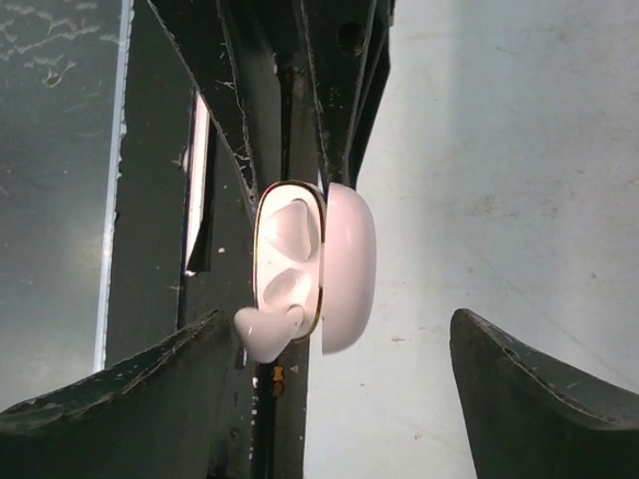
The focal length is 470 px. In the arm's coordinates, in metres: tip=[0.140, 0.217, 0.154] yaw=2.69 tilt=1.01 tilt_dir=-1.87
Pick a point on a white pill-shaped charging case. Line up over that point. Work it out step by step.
White pill-shaped charging case: pixel (315, 235)
Where the gripper would land: (338, 320)
Error right in the image ~ -0.006 m
Error up in the image ~ 0.027 m
Image right, in the arm's axes = (cos(yaw), sin(yaw)) = (cos(2.69), sin(2.69)) = (-0.900, 0.436)
Image up, in the arm's axes = (-sin(yaw), cos(yaw)) = (-0.436, -0.900)
Move = error right * image right + error up * image up = -0.006 * (-0.900, 0.436) + 0.027 * (-0.436, -0.900) = (-0.006, -0.027) m
Target = tip + move = (0.140, 0.217) + (-0.006, -0.027) = (0.134, 0.190) m
Distance to move = sqrt((-0.006)**2 + (-0.027)**2) = 0.028 m
Already lined up (within 0.02 m)? 0.028 >= 0.02, so no
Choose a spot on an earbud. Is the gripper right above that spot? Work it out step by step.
Earbud: pixel (266, 329)
Where the gripper would land: (338, 320)
Error right in the image ~ -0.017 m
Error up in the image ~ -0.003 m
Image right, in the arm's axes = (cos(yaw), sin(yaw)) = (cos(2.69), sin(2.69)) = (-0.900, 0.436)
Image up, in the arm's axes = (-sin(yaw), cos(yaw)) = (-0.436, -0.900)
Move = error right * image right + error up * image up = -0.017 * (-0.900, 0.436) + (-0.003) * (-0.436, -0.900) = (0.017, -0.005) m
Target = tip + move = (0.140, 0.217) + (0.017, -0.005) = (0.157, 0.212) m
Distance to move = sqrt(0.017**2 + (-0.005)**2) = 0.018 m
Lined up (within 0.02 m)? 0.018 < 0.02, so yes
